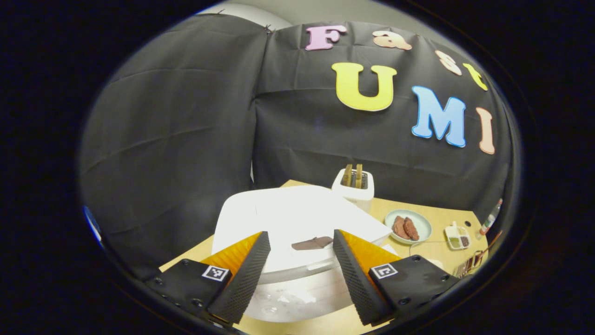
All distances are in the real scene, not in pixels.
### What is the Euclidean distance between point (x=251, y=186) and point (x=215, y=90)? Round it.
~0.78 meters.

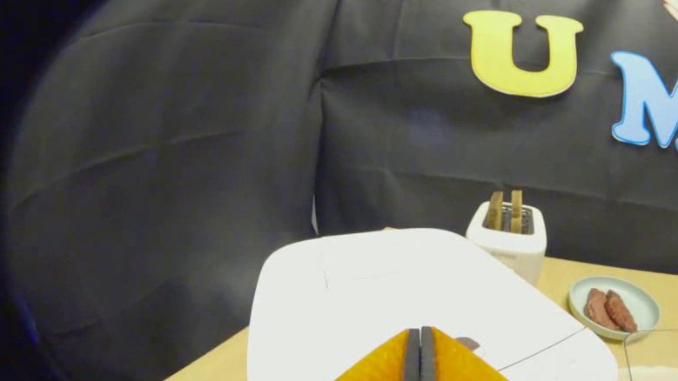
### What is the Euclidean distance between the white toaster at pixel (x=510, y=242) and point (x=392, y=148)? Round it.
~0.56 meters.

